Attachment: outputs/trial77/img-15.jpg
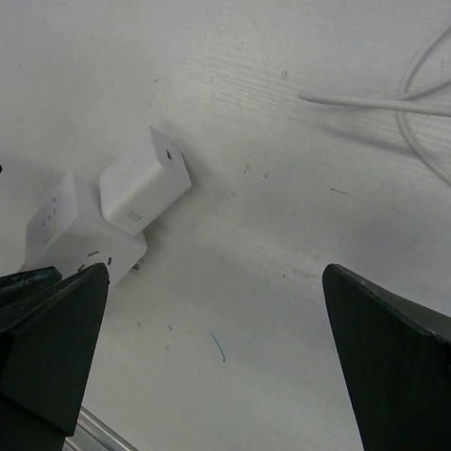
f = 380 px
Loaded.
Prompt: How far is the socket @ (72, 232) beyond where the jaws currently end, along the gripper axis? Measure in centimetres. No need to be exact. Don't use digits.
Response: seven centimetres

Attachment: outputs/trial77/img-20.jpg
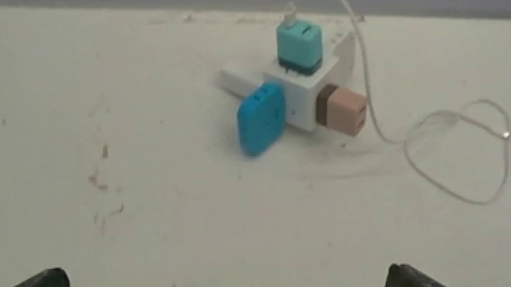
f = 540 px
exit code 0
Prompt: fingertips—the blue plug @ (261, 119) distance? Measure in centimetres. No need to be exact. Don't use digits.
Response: forty centimetres

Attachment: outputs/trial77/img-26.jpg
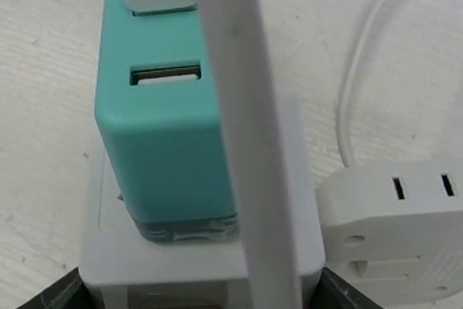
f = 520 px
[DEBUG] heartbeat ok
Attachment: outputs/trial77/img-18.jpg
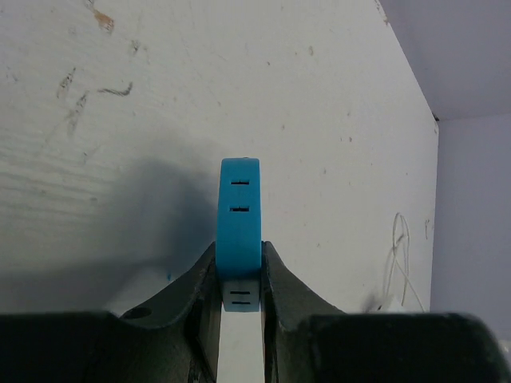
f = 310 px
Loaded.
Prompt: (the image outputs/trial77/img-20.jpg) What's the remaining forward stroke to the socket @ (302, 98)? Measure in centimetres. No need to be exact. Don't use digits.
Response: thirty-four centimetres

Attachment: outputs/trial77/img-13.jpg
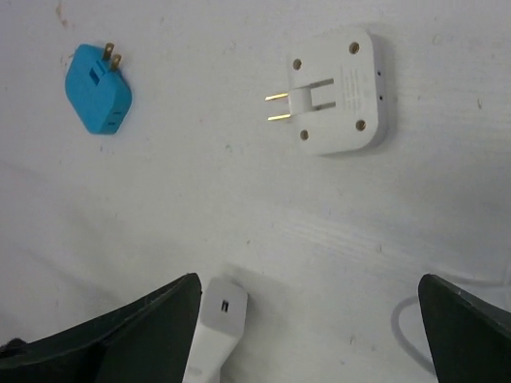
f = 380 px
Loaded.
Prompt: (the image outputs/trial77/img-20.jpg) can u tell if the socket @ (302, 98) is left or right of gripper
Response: right

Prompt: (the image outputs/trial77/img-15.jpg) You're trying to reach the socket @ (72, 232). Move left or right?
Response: left

